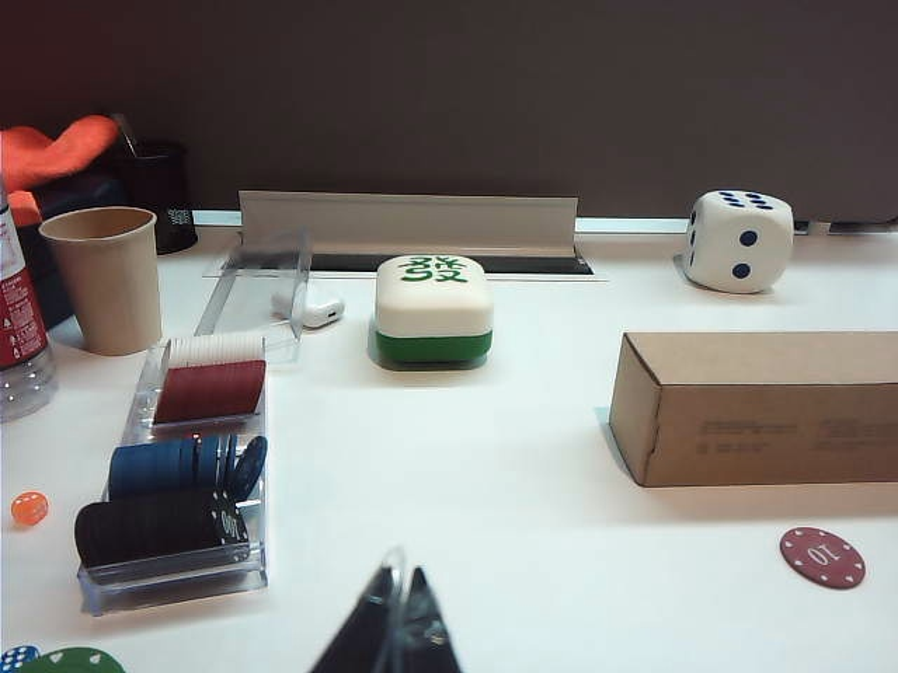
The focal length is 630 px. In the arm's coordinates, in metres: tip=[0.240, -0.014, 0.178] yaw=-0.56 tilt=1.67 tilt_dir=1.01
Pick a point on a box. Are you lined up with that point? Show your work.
Box: pixel (756, 407)
Spot straight below the gripper: below the image
Gap right in the image ≈ 0.167 m
Gap up in the image ≈ 0.231 m
Image right, in the arm's axes = (cos(yaw), sin(yaw)) = (cos(-0.56), sin(-0.56)) = (0.847, -0.531)
Image up, in the arm's axes = (-sin(yaw), cos(yaw)) = (0.531, 0.847)
Move = gap right × image right + gap up × image up = 0.167 × (0.847, -0.531) + 0.231 × (0.531, 0.847) = (0.264, 0.107) m
Target = tip + move = (0.240, -0.014) + (0.264, 0.107) = (0.504, 0.093) m
Distance to move = √(0.264² + 0.107²) = 0.285 m
Lined up (within 0.02 m)? 0.285 ≥ 0.02, so no
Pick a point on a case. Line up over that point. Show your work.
Case: pixel (317, 311)
Spot straight below the gripper: below the image
Gap right in the image ≈ -0.110 m
Gap up in the image ≈ 0.411 m
Image right, in the arm's axes = (cos(yaw), sin(yaw)) = (cos(-0.56), sin(-0.56)) = (0.847, -0.531)
Image up, in the arm's axes = (-sin(yaw), cos(yaw)) = (0.531, 0.847)
Move = gap right × image right + gap up × image up = -0.110 × (0.847, -0.531) + 0.411 × (0.531, 0.847) = (0.125, 0.407) m
Target = tip + move = (0.240, -0.014) + (0.125, 0.407) = (0.365, 0.393) m
Distance to move = √(0.125² + 0.407²) = 0.426 m
Lined up before moving (within 0.02 m)? 0.426 ≥ 0.02, so no
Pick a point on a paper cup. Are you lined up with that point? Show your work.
Paper cup: pixel (105, 275)
Spot straight below the gripper: below the image
Gap right in the image ≈ -0.238 m
Gap up in the image ≈ 0.349 m
Image right, in the arm's axes = (cos(yaw), sin(yaw)) = (cos(-0.56), sin(-0.56)) = (0.847, -0.531)
Image up, in the arm's axes = (-sin(yaw), cos(yaw)) = (0.531, 0.847)
Move = gap right × image right + gap up × image up = -0.238 × (0.847, -0.531) + 0.349 × (0.531, 0.847) = (-0.016, 0.422) m
Target = tip + move = (0.240, -0.014) + (-0.016, 0.422) = (0.224, 0.408) m
Distance to move = √((-0.016)² + 0.422²) = 0.422 m
Lined up (within 0.02 m)? 0.422 ≥ 0.02, so no
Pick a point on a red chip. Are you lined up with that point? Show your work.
Red chip: pixel (821, 557)
Spot straight below the gripper: below the image
Gap right in the image ≈ 0.187 m
Gap up in the image ≈ 0.178 m
Image right, in the arm's axes = (cos(yaw), sin(yaw)) = (cos(-0.56), sin(-0.56)) = (0.847, -0.531)
Image up, in the arm's axes = (-sin(yaw), cos(yaw)) = (0.531, 0.847)
Move = gap right × image right + gap up × image up = 0.187 × (0.847, -0.531) + 0.178 × (0.531, 0.847) = (0.253, 0.051) m
Target = tip + move = (0.240, -0.014) + (0.253, 0.051) = (0.493, 0.037) m
Distance to move = √(0.253² + 0.051²) = 0.258 m
Lined up (within 0.02 m)? 0.258 ≥ 0.02, so no
